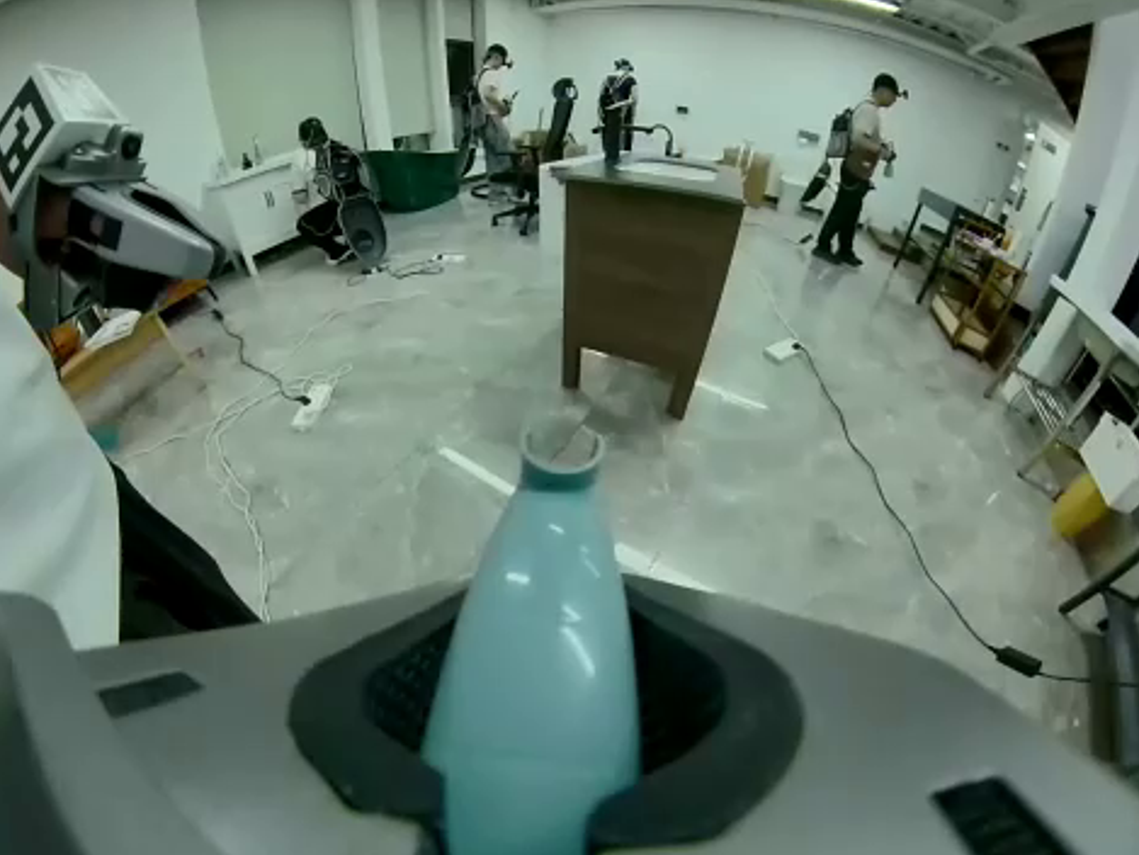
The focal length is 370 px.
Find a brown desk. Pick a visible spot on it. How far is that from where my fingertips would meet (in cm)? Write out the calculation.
Where the fingertips would meet: pixel (531, 567), depth ~ 10.7 cm
Brown desk: pixel (642, 280), depth ~ 99.2 cm
Ahead = object depth - fingertip depth = 99.2 - 10.7 = 88.5 cm
Right of the fingertips ~ 25.3 cm
Down from the fingertips ~ -37.5 cm
Distance = sqrt(ahead**2 + right**2 + down**2) = sqrt(88.5**2 + 25.3**2 + (-37.5)**2) = 99.4 cm
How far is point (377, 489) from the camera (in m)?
1.04
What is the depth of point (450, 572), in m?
0.86
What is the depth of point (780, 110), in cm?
353.7
